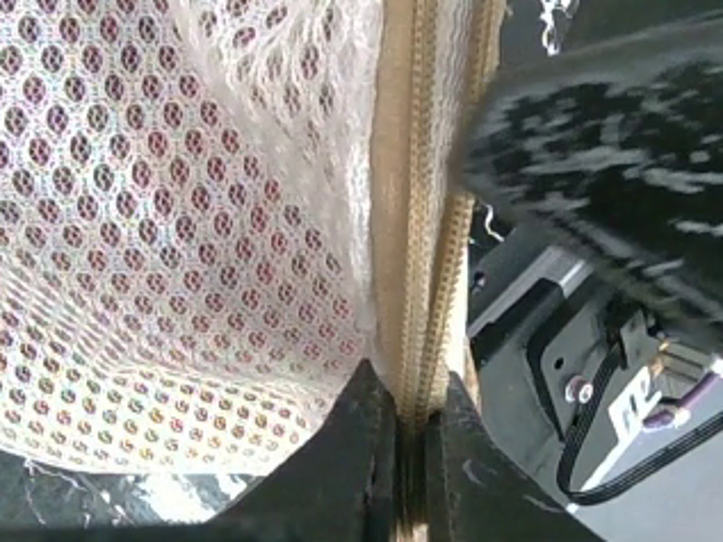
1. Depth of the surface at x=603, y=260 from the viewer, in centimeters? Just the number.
8.5
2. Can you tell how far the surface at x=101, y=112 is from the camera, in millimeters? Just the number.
184
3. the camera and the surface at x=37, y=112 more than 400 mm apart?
no
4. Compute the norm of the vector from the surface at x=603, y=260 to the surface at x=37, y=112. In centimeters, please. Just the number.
13.3
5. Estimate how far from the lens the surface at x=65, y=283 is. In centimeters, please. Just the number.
18.8
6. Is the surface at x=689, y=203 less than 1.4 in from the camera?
no
